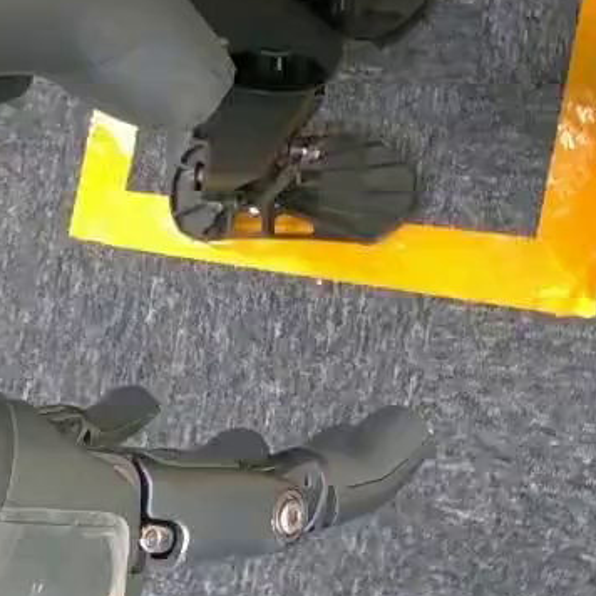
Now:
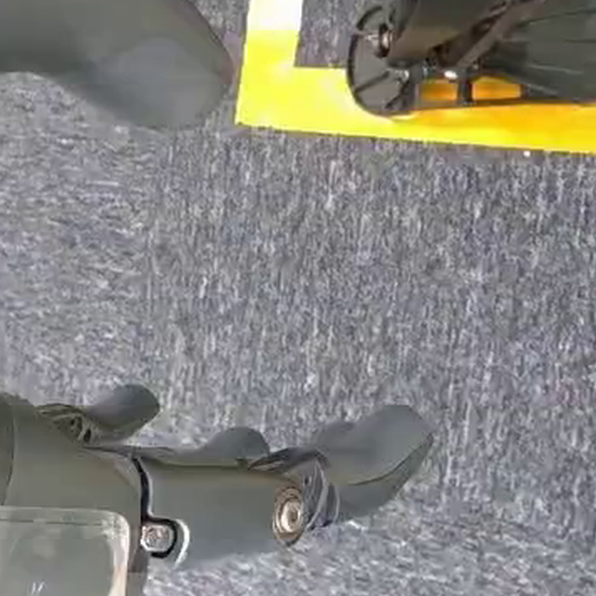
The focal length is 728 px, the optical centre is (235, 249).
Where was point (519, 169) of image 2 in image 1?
[313, 296]
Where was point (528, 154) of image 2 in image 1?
[320, 283]
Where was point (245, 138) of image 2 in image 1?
[76, 251]
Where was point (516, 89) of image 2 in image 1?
[310, 226]
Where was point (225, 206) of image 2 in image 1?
[53, 314]
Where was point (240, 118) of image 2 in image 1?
[73, 232]
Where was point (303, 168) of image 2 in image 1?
[128, 282]
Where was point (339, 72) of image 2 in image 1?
[163, 199]
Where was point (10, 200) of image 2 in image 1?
out of view
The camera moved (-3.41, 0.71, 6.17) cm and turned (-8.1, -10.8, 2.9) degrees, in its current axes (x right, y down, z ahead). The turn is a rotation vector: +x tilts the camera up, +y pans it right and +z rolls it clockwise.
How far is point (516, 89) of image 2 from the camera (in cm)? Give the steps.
Same point in image 1: (310, 226)
Lens distortion: small
Without the rotation = (310, 226) rotated by (8.1, 10.8, -2.9) degrees = (452, 111)
Parallax in x = 452 − 516 = -64 px
Pixels from centre = 452 − 235 = 217 px
Depth = (focal length × move right − pixels from centre × move ahead) ÷ parallax = (728 × (-3.41) − 217 × 6.17) ÷ (-64) = (-2482.48 − 1338.89) ÷ (-64) = -3821.37 ÷ (-64) = 59.7 cm
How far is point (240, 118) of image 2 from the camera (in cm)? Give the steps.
Same point in image 1: (73, 232)
Lens distortion: small
Without the rotation = (73, 232) rotated by (8.1, 10.8, -2.9) degrees = (209, 134)
Parallax in x = 209 − 240 = -31 px
Pixels from centre = 209 − 235 = -26 px
Depth = (focal length × move right − pixels from centre × move ahead) ÷ parallax = (728 × (-3.41) − (-26) × 6.17) ÷ (-31) = (-2482.48 − (-160.42)) ÷ (-31) = -2322.06 ÷ (-31) = 74.9 cm
